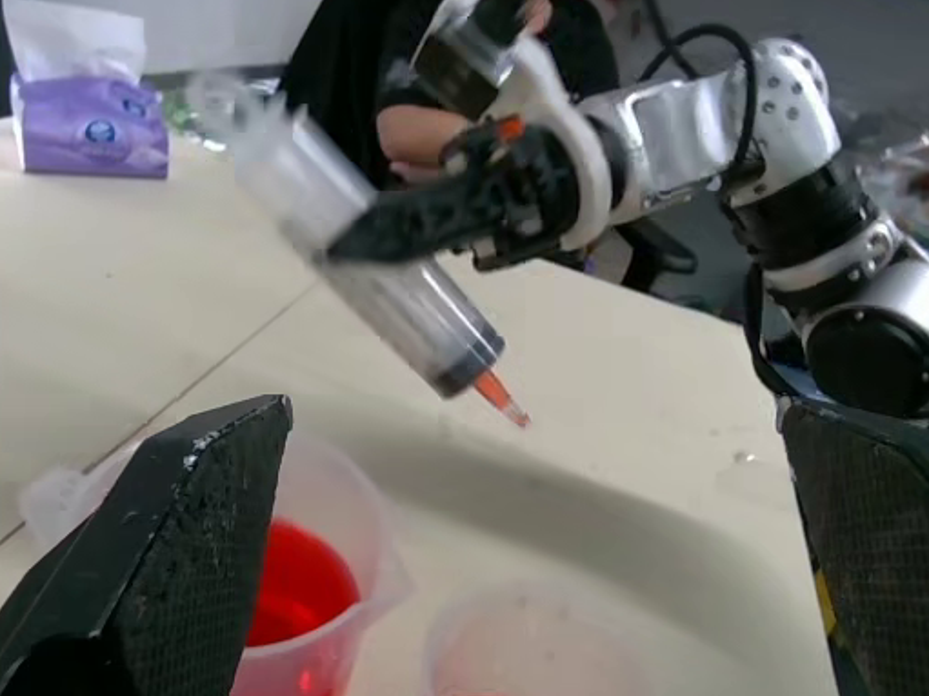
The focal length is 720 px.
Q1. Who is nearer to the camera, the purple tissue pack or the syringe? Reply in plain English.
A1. Looks like the syringe.

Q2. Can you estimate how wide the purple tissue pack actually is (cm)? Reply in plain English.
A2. 8.1 centimetres, roughly.

